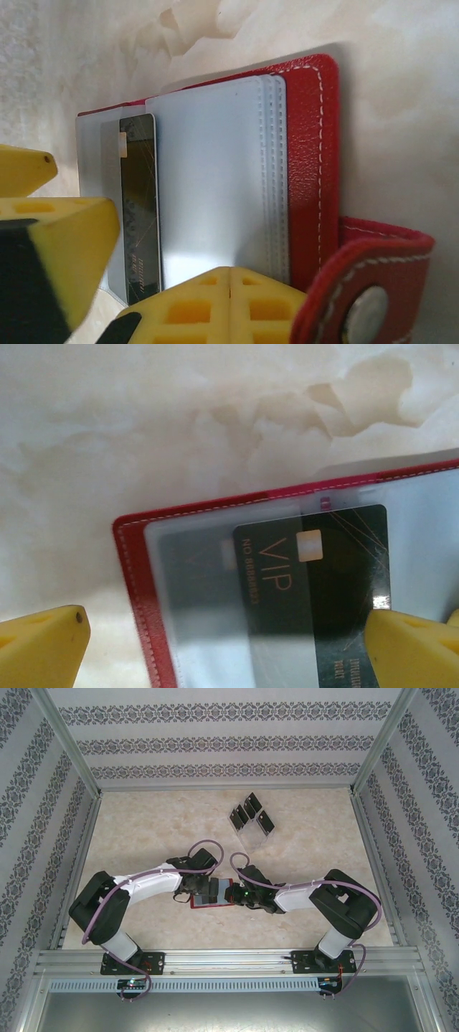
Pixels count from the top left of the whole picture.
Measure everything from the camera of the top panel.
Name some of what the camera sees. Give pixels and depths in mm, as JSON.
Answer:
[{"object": "grey pages", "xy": [215, 178], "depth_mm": 92}]

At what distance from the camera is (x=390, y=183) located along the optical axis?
6.5cm

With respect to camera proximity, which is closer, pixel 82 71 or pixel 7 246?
pixel 7 246

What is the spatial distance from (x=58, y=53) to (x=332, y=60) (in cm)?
21.2

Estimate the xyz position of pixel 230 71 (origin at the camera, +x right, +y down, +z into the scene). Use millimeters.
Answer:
(0, -35, 96)

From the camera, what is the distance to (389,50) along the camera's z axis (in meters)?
0.064

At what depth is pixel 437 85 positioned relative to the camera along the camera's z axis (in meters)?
0.058

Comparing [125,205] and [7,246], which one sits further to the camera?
[125,205]

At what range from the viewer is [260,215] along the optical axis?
83 mm

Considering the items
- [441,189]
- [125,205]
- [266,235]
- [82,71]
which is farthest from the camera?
[82,71]

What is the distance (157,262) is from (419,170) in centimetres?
9.6

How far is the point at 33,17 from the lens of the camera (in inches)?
9.39

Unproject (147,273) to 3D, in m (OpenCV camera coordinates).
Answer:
(-0.035, 0.042, 0.119)

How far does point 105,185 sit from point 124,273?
4.3 cm

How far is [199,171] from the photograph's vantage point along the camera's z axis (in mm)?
96

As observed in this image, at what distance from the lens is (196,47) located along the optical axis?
0.347ft

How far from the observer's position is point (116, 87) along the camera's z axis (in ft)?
0.494

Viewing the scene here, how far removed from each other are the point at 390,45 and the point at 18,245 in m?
0.096
